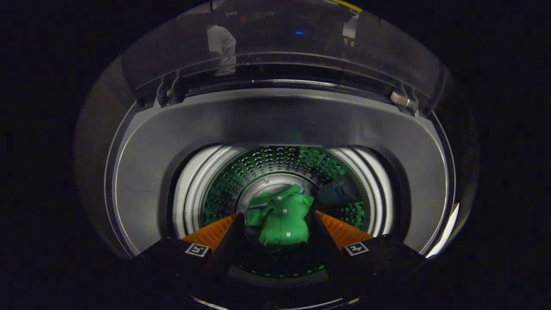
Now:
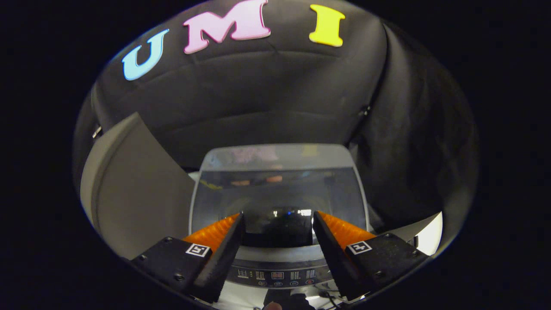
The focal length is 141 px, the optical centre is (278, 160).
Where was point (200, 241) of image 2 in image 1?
on the gripper
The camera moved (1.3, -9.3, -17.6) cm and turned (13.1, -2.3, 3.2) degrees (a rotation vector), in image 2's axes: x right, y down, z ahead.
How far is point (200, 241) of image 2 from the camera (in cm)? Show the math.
Same point in image 1: it moves with the camera, so can't triangulate
Depth ≈ 8.3 cm
